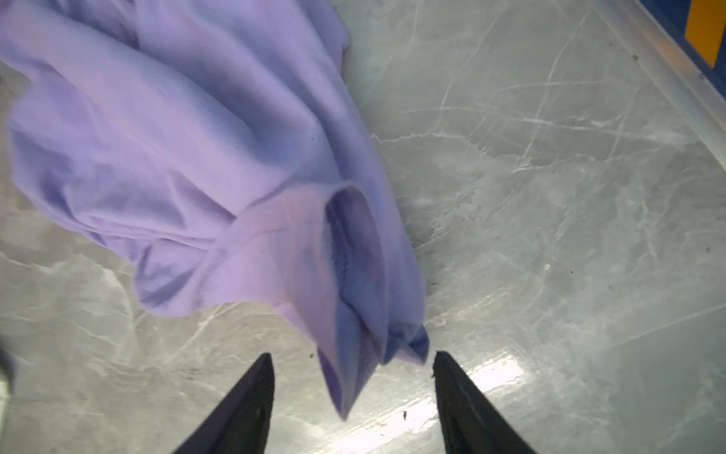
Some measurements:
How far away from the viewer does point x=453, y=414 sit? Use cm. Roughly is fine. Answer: 8
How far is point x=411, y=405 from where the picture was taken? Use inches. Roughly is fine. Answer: 6
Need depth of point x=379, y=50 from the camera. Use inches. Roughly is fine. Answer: 7
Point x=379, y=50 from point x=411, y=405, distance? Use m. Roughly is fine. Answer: 0.21
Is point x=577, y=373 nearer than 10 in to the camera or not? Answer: Yes
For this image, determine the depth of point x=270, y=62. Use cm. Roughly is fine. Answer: 14
